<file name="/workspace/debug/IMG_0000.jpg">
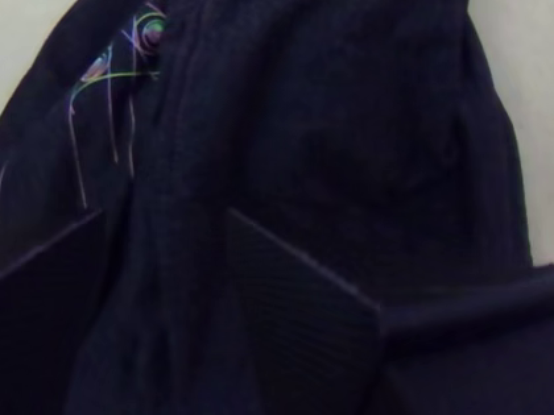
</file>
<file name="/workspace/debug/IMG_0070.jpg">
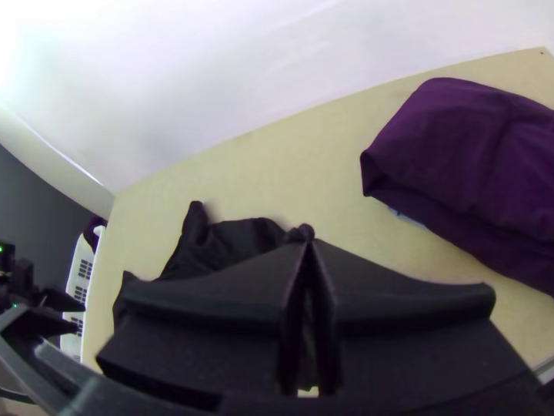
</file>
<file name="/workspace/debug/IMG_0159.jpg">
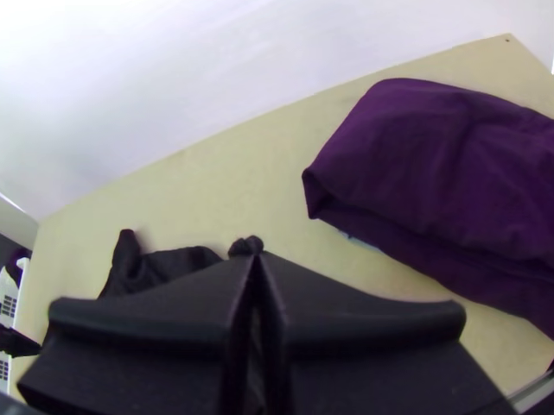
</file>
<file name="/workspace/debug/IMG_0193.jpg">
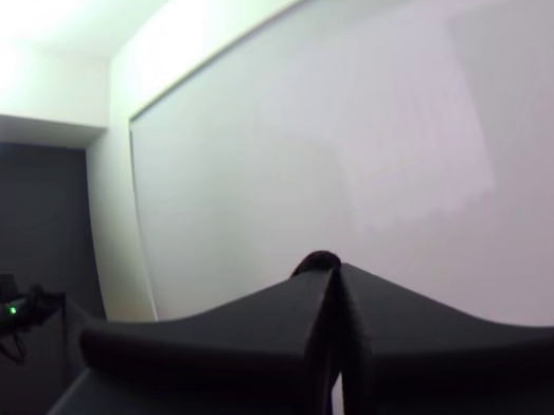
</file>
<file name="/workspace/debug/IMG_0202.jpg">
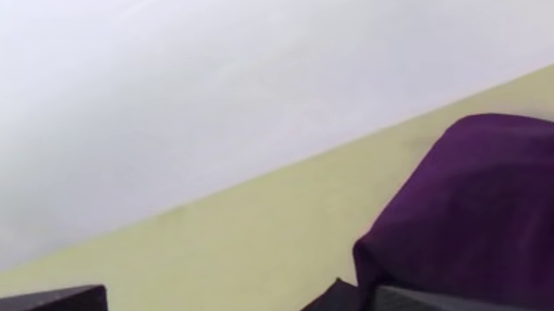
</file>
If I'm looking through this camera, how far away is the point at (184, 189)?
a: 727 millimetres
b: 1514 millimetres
a
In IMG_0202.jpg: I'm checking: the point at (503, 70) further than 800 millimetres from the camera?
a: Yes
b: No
b
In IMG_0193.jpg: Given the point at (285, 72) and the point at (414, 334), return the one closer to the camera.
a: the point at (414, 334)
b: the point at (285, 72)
a
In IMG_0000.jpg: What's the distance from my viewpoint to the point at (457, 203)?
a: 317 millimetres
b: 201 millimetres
b
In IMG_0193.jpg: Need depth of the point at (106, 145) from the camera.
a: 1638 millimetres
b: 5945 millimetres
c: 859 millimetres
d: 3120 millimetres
a
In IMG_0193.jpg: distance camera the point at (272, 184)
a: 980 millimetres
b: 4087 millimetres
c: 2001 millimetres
a
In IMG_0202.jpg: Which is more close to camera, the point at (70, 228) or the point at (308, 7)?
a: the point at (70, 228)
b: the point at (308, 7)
b
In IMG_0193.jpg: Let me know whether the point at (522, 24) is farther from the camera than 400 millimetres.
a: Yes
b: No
a
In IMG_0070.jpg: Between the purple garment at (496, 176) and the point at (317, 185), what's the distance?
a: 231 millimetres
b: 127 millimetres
a
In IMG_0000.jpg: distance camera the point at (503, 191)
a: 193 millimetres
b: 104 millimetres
a
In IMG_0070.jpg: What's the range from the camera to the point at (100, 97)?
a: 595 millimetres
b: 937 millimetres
a
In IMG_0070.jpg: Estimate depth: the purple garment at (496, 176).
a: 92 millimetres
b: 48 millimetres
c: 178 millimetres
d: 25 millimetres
c
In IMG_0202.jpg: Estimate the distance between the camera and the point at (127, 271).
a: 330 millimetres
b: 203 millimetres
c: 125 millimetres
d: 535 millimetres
d
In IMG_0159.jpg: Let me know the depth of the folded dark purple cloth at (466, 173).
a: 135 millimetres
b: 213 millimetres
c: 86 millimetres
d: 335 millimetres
b
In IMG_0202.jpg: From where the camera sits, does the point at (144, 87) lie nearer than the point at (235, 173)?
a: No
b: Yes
b
